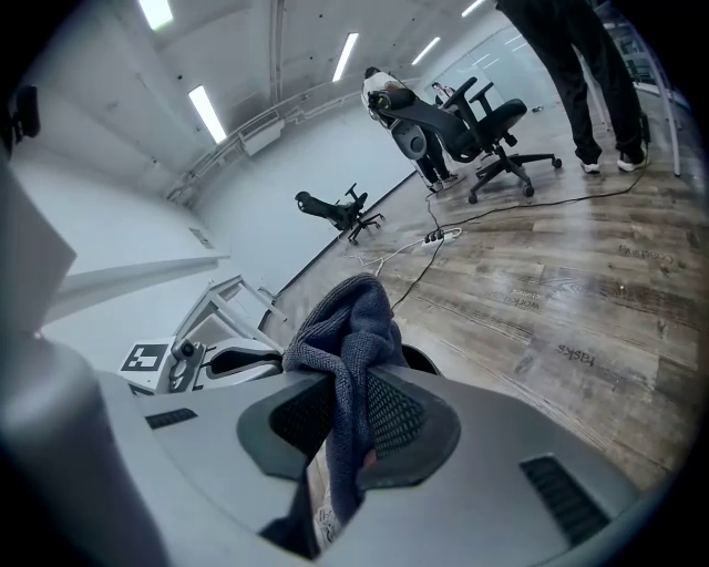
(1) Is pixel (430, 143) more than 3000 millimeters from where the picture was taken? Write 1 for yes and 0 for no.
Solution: 0
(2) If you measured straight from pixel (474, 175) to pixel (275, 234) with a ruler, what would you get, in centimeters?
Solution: 356.1 centimeters
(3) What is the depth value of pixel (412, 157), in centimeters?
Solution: 140.8 centimeters
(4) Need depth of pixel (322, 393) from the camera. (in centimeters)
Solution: 8.3 centimeters
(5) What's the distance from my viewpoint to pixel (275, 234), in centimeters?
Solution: 338.6 centimeters
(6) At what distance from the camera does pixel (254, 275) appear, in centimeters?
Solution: 340.7 centimeters
